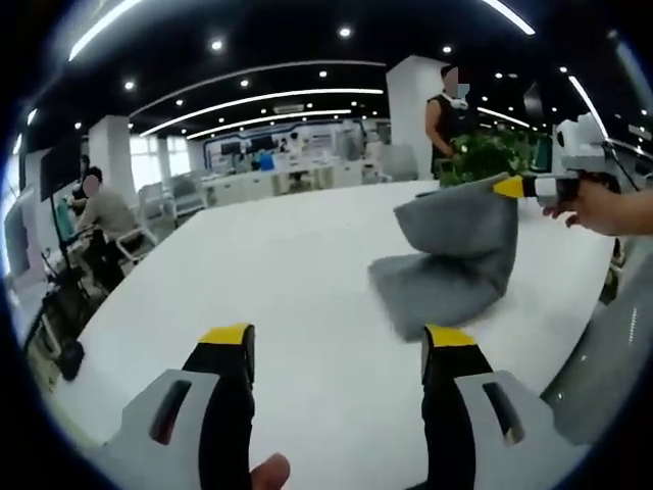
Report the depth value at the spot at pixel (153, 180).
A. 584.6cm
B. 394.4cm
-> B.
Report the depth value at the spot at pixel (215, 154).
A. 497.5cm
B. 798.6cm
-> A.
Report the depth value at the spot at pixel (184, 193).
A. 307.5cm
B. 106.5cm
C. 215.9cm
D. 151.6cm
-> C.
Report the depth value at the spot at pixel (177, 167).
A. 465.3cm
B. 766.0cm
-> A.
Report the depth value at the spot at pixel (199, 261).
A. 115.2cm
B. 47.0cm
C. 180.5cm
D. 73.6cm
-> B.
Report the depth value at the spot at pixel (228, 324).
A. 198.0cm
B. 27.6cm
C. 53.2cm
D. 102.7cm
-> B.
